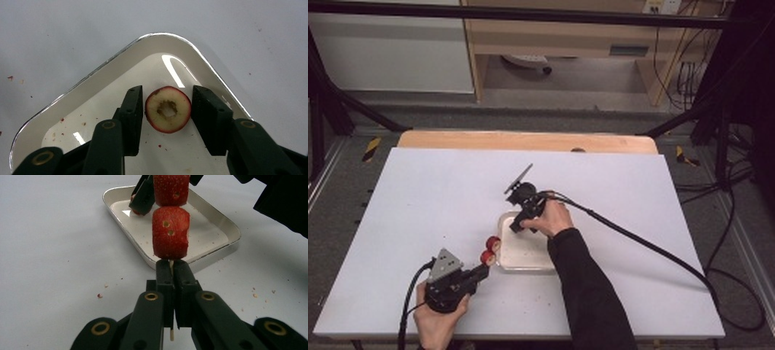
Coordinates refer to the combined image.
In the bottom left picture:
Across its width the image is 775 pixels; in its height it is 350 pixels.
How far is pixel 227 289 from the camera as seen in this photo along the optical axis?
0.168 metres

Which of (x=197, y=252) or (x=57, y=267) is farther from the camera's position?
(x=197, y=252)

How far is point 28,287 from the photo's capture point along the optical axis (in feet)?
0.415

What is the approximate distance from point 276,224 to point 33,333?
0.378 metres

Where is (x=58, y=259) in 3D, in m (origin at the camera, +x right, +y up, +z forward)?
(-0.091, 0.003, 0.149)

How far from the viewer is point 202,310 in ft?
0.200

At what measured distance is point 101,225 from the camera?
19.1 centimetres

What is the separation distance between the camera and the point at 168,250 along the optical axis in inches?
3.48

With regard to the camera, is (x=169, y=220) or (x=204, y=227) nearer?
(x=169, y=220)

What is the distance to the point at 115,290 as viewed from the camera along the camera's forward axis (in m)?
0.141

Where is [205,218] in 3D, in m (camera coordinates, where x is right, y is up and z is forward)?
(0.079, 0.067, 0.244)

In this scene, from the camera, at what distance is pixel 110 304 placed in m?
0.132

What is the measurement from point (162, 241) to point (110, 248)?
99mm

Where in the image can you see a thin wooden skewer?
[170, 335]

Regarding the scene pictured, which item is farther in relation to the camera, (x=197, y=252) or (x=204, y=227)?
(x=204, y=227)

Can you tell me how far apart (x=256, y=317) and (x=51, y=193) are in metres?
0.285

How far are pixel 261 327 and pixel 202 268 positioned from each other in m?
0.128

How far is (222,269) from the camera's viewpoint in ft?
0.609
